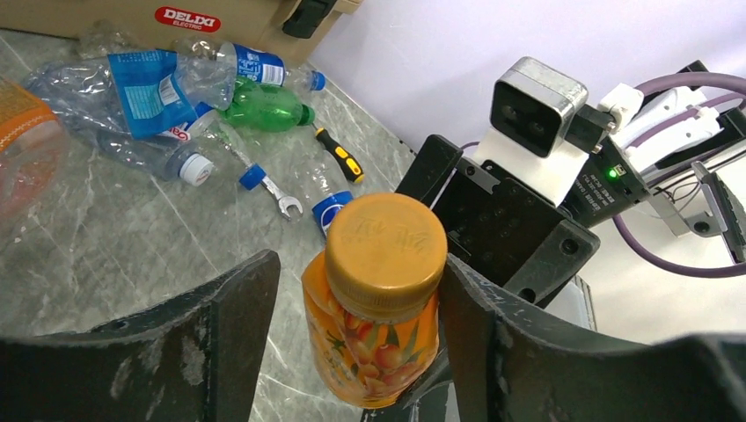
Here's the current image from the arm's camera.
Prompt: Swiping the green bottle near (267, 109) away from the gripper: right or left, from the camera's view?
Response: Left

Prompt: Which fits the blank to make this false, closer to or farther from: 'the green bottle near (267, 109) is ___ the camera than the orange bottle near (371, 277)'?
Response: Closer to

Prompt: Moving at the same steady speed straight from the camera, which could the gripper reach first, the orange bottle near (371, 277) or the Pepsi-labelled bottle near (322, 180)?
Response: The orange bottle

